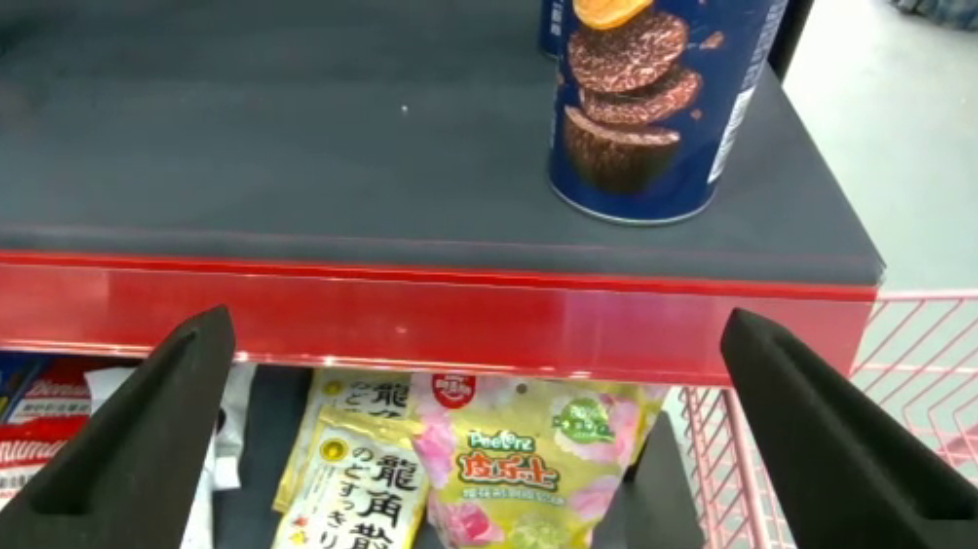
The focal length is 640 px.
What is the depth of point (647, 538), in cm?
111.2
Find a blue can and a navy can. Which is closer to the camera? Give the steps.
Blue can: pixel (542, 39), depth ≈ 34.2 cm
Navy can: pixel (665, 57), depth ≈ 19.1 cm
Depths: 19.1 < 34.2
Answer: navy can
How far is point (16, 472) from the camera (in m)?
0.619
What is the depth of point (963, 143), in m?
2.134
